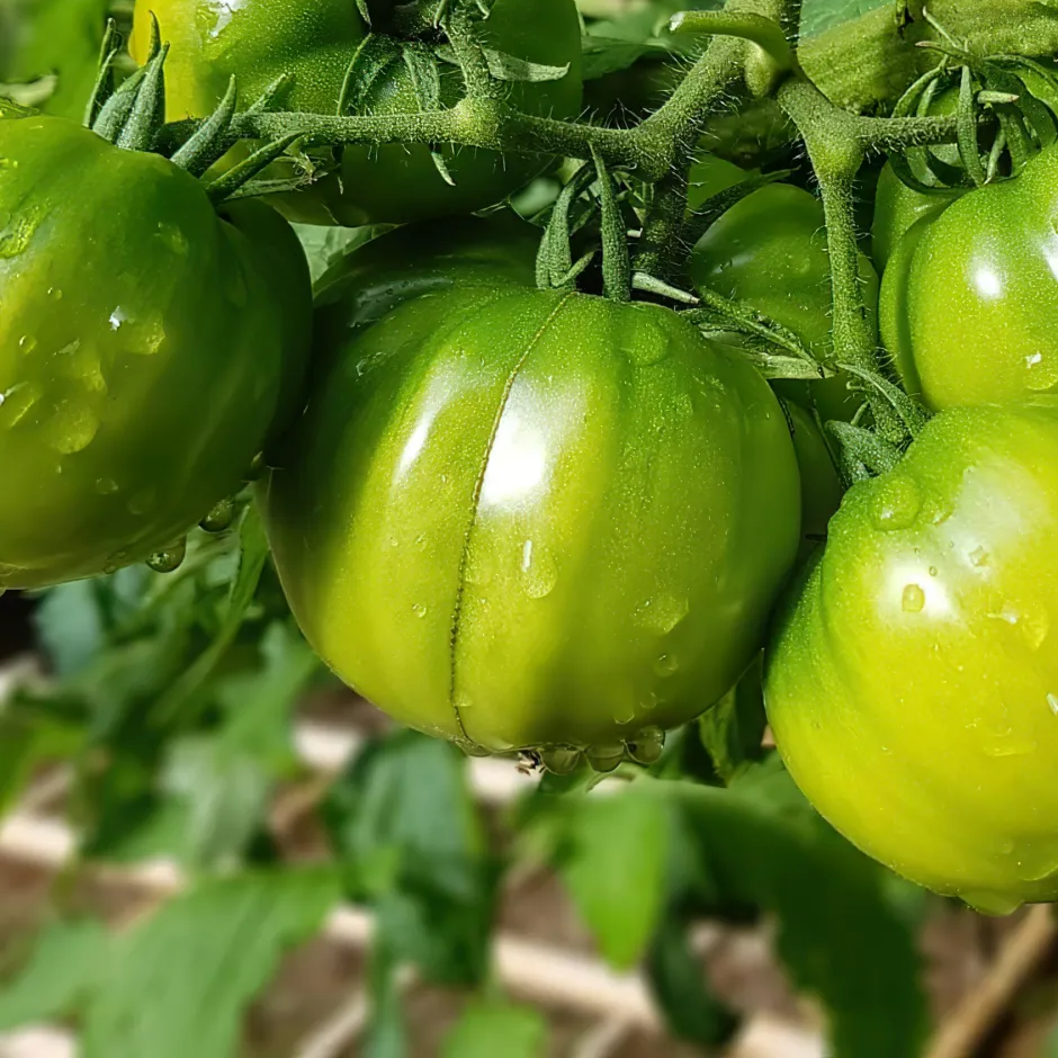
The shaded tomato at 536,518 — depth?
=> Approx. 11.1 in
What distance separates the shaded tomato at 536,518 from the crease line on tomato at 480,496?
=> Approx. 0.4 in
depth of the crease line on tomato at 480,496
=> Approx. 11.3 in
